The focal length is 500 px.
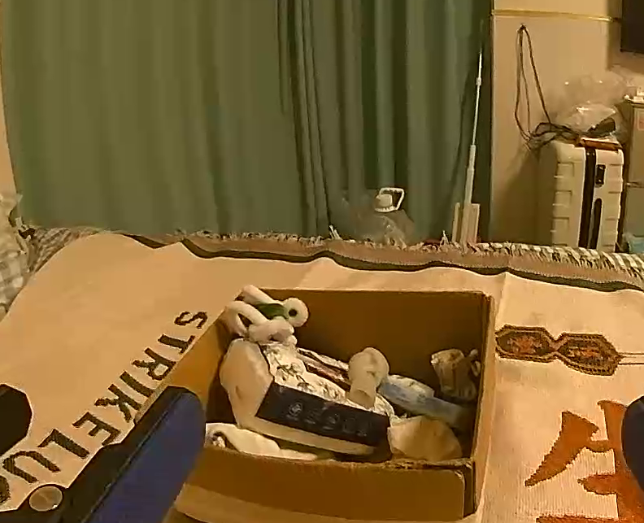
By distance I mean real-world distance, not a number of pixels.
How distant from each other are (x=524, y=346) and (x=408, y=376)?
133mm

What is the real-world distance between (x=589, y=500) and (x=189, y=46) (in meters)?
1.609

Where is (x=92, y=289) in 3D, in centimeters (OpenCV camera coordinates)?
(-29.5, 3.6, 59.3)

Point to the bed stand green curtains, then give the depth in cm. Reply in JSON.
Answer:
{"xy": [254, 25], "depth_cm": 186.3}

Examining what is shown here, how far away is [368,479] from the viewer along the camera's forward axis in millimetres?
248

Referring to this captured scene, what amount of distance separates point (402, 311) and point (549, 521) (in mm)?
205

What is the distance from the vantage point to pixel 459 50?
6.604 ft

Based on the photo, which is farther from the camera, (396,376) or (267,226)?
(267,226)

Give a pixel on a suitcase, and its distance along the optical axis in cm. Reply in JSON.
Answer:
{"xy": [586, 195], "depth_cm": 160.5}

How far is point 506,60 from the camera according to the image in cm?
191.1

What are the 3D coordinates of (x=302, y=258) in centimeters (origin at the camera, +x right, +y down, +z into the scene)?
(-2.8, -0.4, 69.8)

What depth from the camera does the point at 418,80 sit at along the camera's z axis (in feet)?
6.893

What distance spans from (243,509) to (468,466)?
0.148m

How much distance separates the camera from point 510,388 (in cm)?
42.0

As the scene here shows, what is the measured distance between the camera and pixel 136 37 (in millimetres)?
1262

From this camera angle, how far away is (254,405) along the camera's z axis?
1.084 feet

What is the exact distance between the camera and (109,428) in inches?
17.22

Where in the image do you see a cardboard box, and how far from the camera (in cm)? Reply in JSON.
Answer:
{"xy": [337, 503], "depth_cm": 26.2}

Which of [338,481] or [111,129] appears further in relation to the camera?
[111,129]

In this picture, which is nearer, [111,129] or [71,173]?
[71,173]
